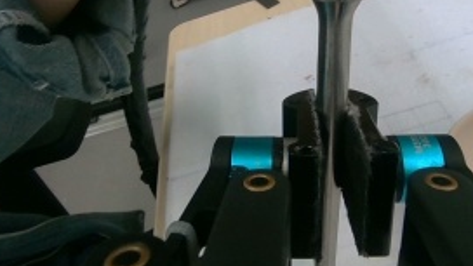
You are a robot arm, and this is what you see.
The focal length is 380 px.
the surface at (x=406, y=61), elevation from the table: 0.00 meters
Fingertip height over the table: 0.16 meters
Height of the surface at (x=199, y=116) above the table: 0.00 meters
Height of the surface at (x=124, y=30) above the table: 0.15 meters
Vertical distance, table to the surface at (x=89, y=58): 0.14 meters
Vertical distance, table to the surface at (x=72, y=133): 0.03 meters
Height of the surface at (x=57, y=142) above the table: 0.03 meters
